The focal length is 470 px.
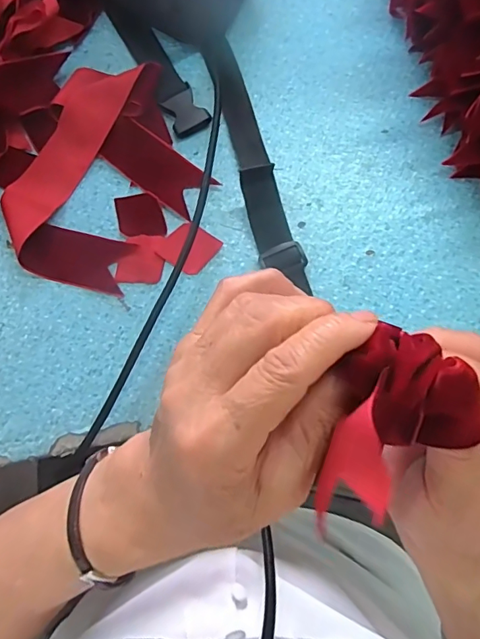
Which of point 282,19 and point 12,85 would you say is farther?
point 282,19

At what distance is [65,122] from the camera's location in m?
0.336

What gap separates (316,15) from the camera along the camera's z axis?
1.207 ft

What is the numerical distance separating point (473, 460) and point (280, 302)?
0.101m

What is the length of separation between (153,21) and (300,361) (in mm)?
331

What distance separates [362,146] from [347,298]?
120 mm

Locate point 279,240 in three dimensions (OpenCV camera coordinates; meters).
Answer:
(0.028, -0.059, 0.338)

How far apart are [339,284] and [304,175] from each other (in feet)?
0.284

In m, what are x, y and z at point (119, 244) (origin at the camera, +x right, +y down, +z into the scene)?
(-0.088, -0.055, 0.333)

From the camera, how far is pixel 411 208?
348 millimetres

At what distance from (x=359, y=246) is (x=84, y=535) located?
245 mm

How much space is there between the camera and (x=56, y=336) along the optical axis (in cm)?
32.5

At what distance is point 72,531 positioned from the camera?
0.777 feet

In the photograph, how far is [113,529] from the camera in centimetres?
22.8

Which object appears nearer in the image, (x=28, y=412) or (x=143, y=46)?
(x=28, y=412)

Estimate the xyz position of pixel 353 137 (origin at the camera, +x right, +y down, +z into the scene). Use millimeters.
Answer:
(88, -142, 353)

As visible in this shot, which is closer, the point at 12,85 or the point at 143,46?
the point at 12,85

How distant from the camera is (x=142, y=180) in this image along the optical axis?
34.0 centimetres

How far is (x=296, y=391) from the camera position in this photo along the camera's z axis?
17.0 cm

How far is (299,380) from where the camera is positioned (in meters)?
0.170

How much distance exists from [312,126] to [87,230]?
189 millimetres
